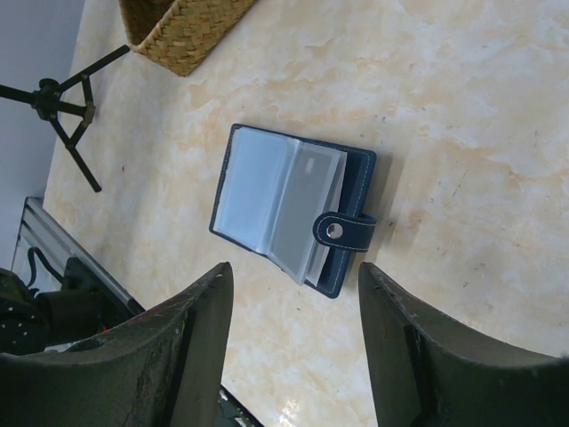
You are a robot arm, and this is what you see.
Question: Does the card holder at [343, 227] appear on the left or right relative to the tool tip?
A) left B) right
Answer: B) right

Question: Along the approach direction, how far is the card holder at [343, 227] past the fingertips?
A) 302 millimetres B) 145 millimetres C) 34 millimetres D) 70 millimetres
Answer: D) 70 millimetres

Question: Is the brown woven tray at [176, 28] positioned to the left or right of the gripper in this frame?
A) left B) right
Answer: A) left

Question: What is the depth gap between the gripper fingertips and the brown woven tray, along the approach direction only?
A) 270 millimetres B) 182 millimetres
Answer: A) 270 millimetres

